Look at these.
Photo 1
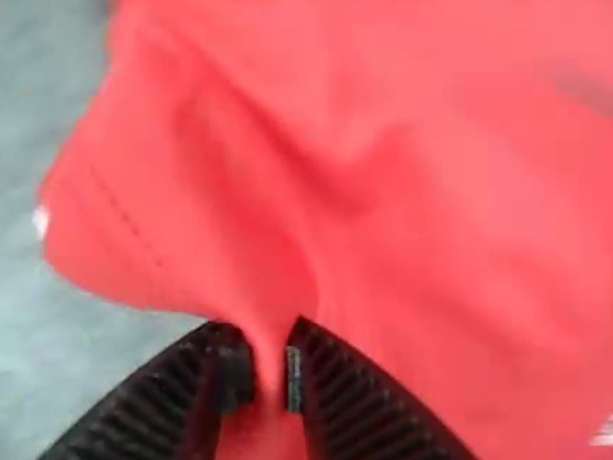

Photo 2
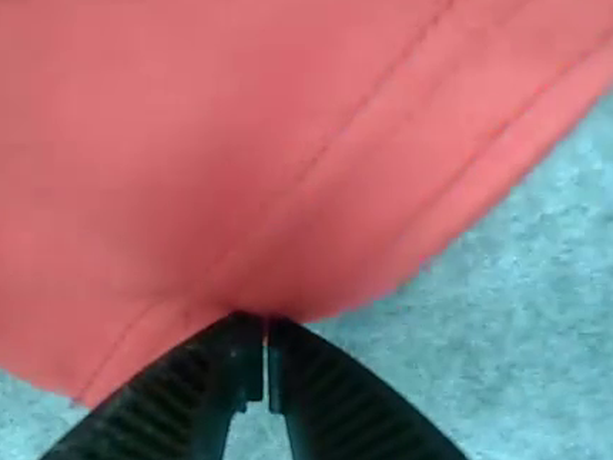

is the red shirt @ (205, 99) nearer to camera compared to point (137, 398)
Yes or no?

No

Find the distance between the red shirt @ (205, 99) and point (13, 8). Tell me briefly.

That's roughly 3.8 cm.

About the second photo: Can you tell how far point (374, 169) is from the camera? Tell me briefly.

Depth: 12.7 cm.

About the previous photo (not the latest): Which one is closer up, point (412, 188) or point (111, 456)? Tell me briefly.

Point (111, 456) is nearer the lens.

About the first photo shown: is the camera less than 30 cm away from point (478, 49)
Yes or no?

Yes

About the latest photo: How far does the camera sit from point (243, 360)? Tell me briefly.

The camera is 12.3 cm from point (243, 360).

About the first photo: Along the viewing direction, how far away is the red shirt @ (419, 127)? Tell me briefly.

Estimated at 15.2 cm.

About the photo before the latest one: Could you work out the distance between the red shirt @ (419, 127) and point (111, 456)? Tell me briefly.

That's roughly 9.9 cm.

